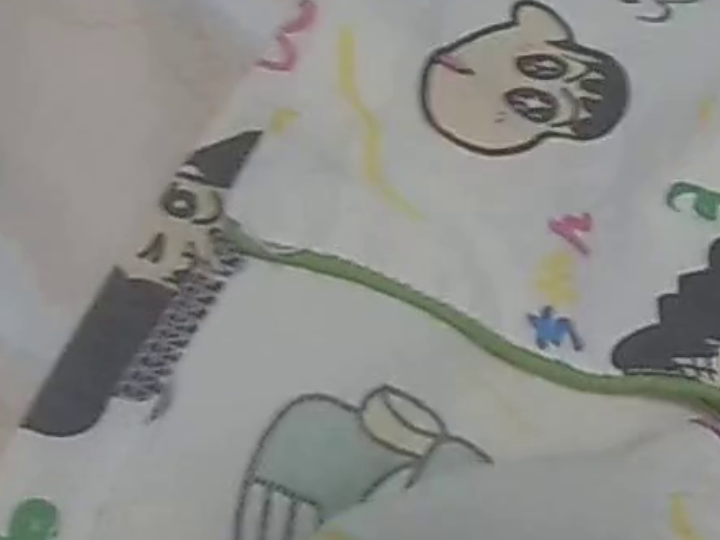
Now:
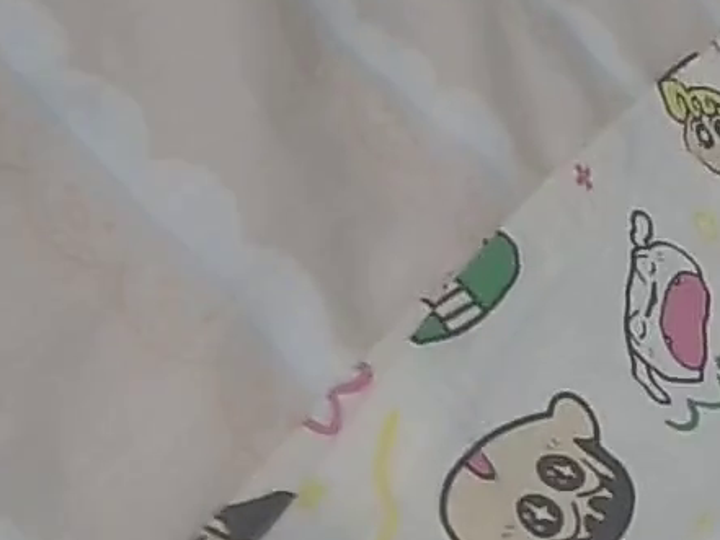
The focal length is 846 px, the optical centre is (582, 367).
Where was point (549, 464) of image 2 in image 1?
[527, 61]
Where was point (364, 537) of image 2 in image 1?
[349, 152]
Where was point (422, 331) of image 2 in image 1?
out of view
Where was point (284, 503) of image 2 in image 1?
[254, 139]
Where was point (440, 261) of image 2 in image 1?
out of view
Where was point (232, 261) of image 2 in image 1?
out of view
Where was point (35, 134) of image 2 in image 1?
out of view
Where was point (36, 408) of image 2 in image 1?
out of view
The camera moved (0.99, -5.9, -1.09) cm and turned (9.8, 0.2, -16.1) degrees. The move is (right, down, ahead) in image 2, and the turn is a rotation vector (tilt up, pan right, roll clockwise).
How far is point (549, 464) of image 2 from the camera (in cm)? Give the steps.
In image 1: (527, 61)
Lens distortion: too large to triangulate
Depth ≈ 19.6 cm
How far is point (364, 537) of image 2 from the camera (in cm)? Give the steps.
In image 1: (349, 152)
Lens distortion: too large to triangulate
Depth ≈ 16.6 cm
